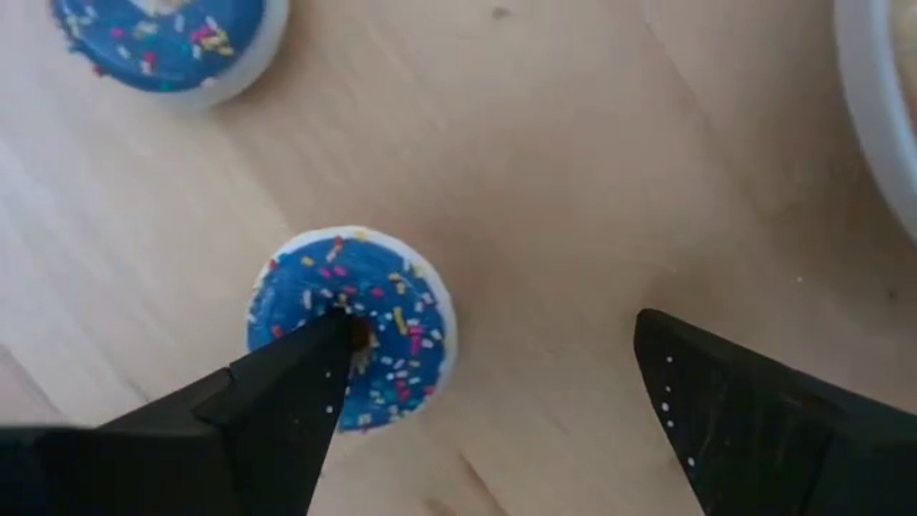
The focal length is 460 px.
(1) Left or right: where is the small blue donut seen at (401, 337) relative to the jaws?
Solution: Left.
